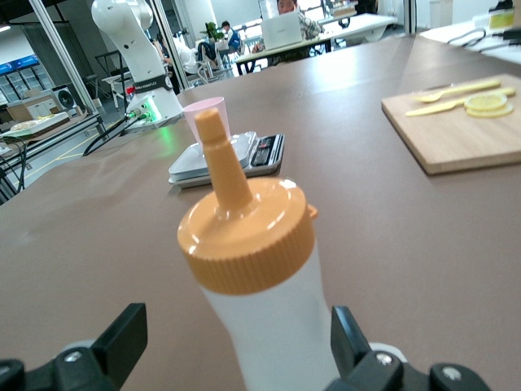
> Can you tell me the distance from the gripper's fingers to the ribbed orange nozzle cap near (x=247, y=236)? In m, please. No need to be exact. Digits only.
0.07
